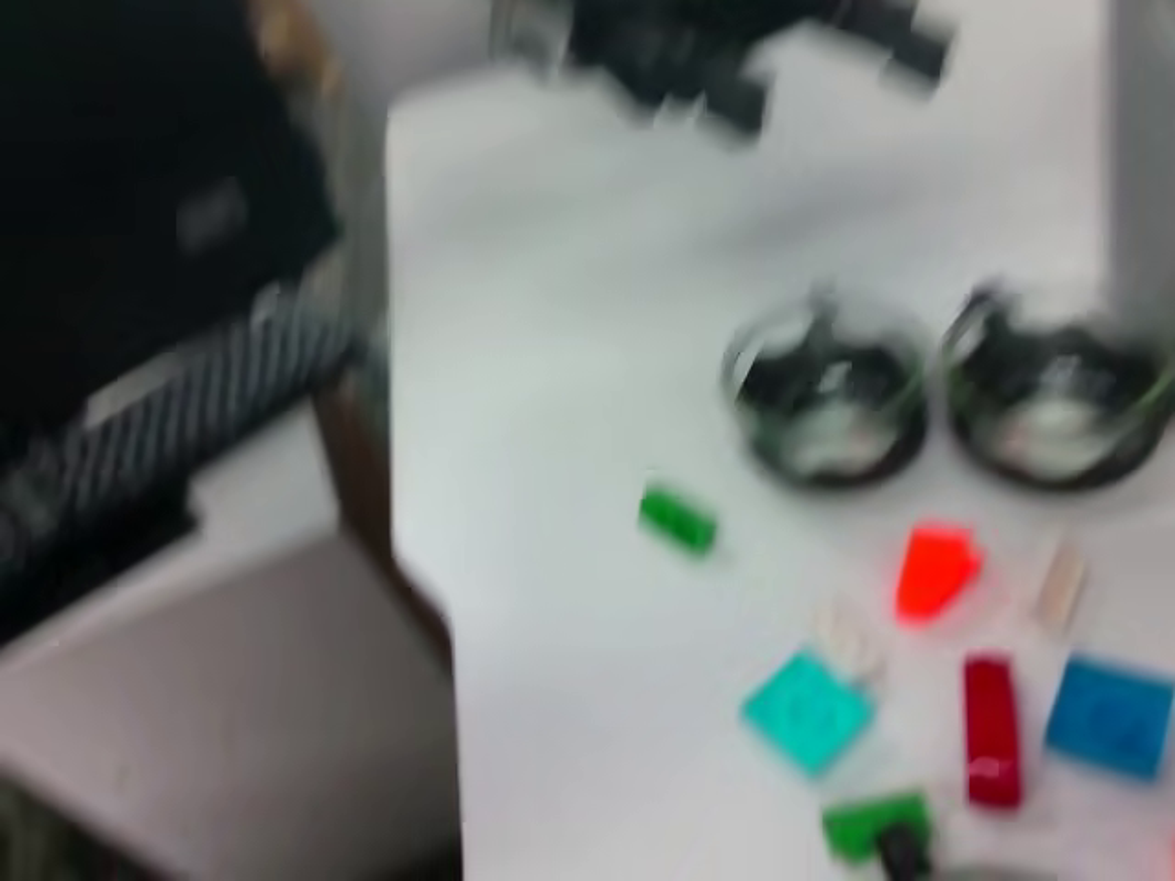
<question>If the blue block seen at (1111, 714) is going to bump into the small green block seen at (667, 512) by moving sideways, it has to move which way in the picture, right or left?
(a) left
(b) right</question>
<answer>(a)</answer>
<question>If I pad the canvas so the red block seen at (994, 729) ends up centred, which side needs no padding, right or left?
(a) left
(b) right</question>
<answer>(a)</answer>
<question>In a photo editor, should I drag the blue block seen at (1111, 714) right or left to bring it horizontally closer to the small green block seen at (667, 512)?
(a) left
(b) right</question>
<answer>(a)</answer>
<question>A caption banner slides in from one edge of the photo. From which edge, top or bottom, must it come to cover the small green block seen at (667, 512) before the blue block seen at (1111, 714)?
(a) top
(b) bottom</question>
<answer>(a)</answer>
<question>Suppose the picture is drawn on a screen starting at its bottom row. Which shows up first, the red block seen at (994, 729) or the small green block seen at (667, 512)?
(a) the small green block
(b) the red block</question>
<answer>(b)</answer>
